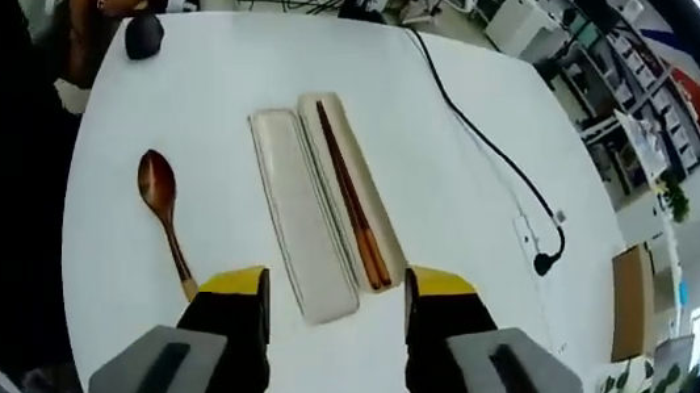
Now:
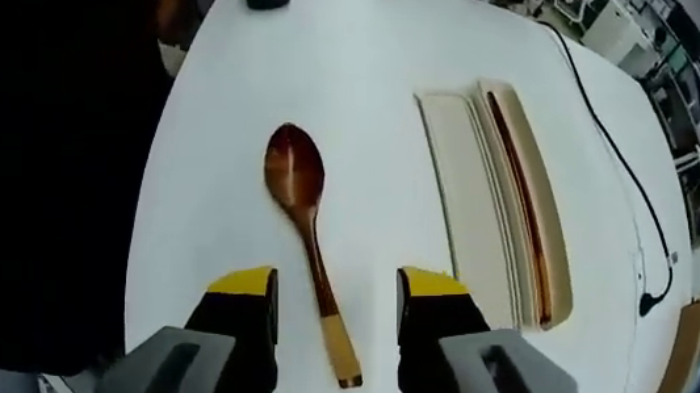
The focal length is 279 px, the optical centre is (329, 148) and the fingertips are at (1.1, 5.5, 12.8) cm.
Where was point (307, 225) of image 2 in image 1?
[166, 219]
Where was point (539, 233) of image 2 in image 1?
[364, 215]
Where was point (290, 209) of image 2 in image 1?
[155, 209]
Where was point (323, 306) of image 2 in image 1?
[181, 273]
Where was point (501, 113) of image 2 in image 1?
[327, 120]
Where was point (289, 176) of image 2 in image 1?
[151, 187]
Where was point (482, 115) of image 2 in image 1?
[307, 124]
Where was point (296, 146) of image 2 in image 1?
[155, 166]
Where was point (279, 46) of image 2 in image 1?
[149, 90]
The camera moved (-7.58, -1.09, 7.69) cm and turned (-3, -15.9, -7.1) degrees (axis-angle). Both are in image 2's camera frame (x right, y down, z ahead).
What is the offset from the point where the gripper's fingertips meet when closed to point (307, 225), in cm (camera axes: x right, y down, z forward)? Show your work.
Same point in image 1: (166, 219)
Lens distortion: too large to triangulate
Depth by eye ≈ 17.4 cm
Right of the camera ≈ -1.4 cm
Down from the camera ≈ 5.0 cm
From the fingertips = (right, down, depth) - fingertips = (-1.4, 5.0, 17.4) - (1.1, 5.5, 12.8) = (-2.5, -0.5, 4.6) cm
Would the fingertips close on that exact spot? no
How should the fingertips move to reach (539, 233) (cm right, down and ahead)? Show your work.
Same point in image 1: (364, 215)
Lens distortion: too large to triangulate
Depth by eye ≈ 17.6 cm
Right of the camera ≈ 17.6 cm
Down from the camera ≈ 7.1 cm
From the fingertips = (right, down, depth) - fingertips = (17.6, 7.1, 17.6) - (1.1, 5.5, 12.8) = (16.5, 1.6, 4.8) cm
Would the fingertips close on that exact spot? no
